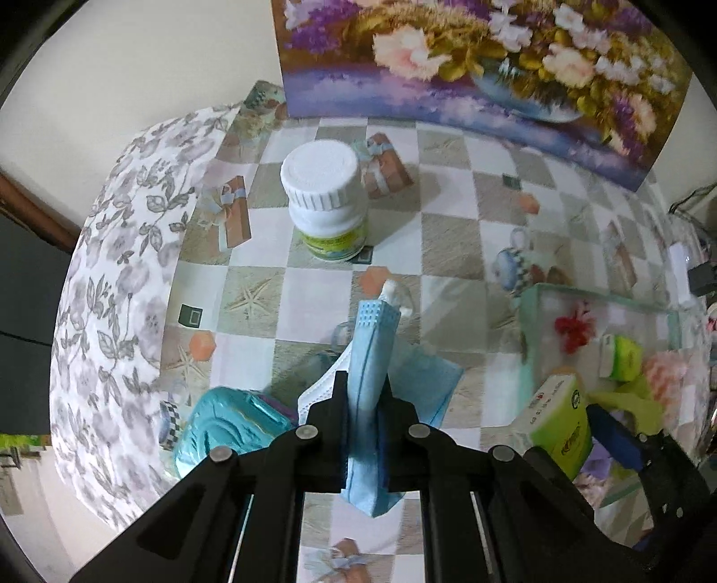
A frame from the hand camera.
Input: what is distance between the surface at (388, 82) and the surface at (437, 507)
Give it in cm.
Output: 37.3 centimetres
Input: What distance separates the surface at (222, 191) from the camera, in cm?
Output: 26.9 centimetres
Input: What distance separates the surface at (222, 191) from the surface at (256, 439), in cm?
Output: 26.7 centimetres
Input: What depth would a depth sensor at the camera report for the surface at (585, 319), in cm?
Output: 20.0 centimetres
Input: Say the depth of the surface at (256, 439). Give it in cm.
Output: 13.2 centimetres
Input: How far does the surface at (437, 507) lie from the point of view of this shot, in cm?
Output: 4.9 centimetres
